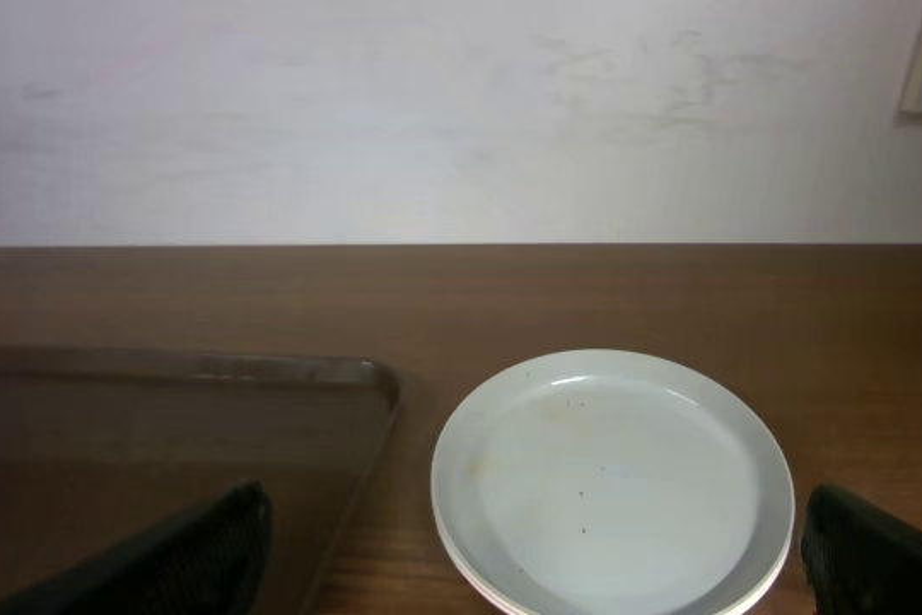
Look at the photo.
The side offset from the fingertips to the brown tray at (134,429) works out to 0.266m left.
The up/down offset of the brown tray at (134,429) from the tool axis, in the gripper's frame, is 0.154m down.
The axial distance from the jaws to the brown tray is 0.223m.
